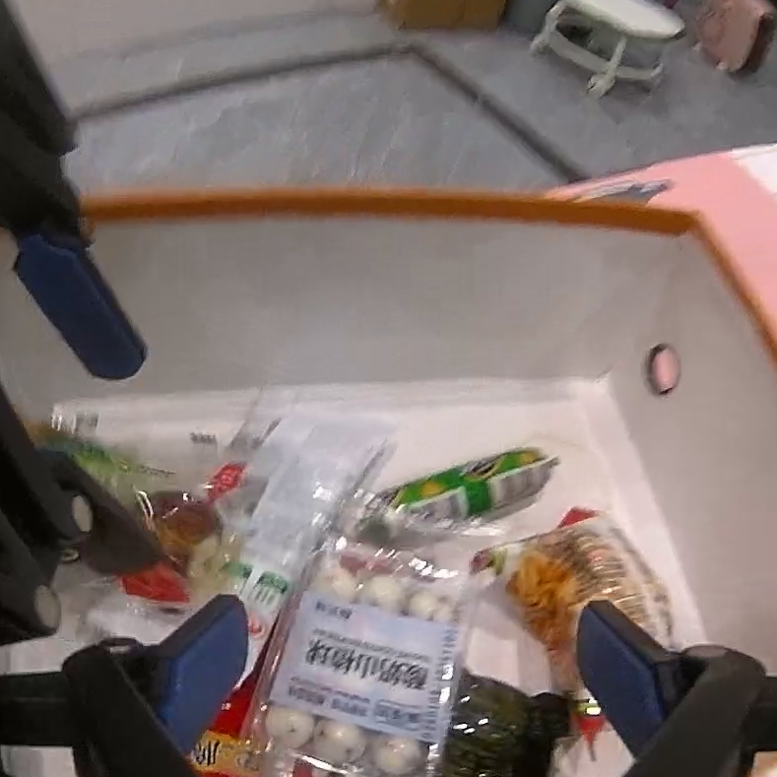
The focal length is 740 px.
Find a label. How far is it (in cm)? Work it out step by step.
Position in the image: (374, 669)
Endpoints: (284, 650), (448, 685)
Size in the image = √((448 − 284)² + (685 − 650)²) = 168 px
Actual size ≈ 5.1 cm
Distance from the camera = focal length × actual size ÷ size in the image = 740 × 5.1 ÷ 168 = 22.5 cm
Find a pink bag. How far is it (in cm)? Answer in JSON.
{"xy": [735, 25], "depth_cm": 160.1}
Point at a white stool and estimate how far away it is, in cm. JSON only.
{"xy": [620, 11], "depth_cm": 134.2}
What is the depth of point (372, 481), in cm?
28.9
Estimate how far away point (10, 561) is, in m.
0.103
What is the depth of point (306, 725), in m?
0.207
